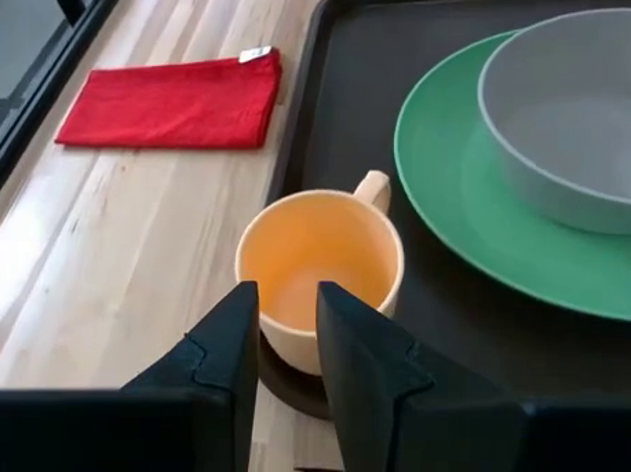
Which is positioned farther from the gripper's fingertips, the green plate at (602, 274) or the bowl at (584, 84)?
Answer: the bowl
Which vertical direction in the frame gets the cup at (321, 237) over to the bowl at (584, 84)?
Answer: up
Toward which side edge of the image should the cup at (321, 237) be moved to line up with the gripper?
Answer: left
Along the gripper's pointing axis, does a displacement of 7.2 cm bring the fingertips beyond the plane level with the cup at (321, 237)?
Answer: no
